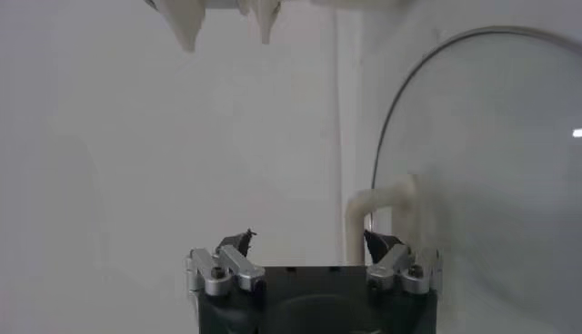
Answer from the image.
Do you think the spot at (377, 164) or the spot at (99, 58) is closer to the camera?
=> spot at (377, 164)
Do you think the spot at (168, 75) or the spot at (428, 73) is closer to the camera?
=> spot at (428, 73)
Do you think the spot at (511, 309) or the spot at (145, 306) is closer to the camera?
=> spot at (511, 309)
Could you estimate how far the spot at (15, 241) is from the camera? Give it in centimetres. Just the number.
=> 47.1
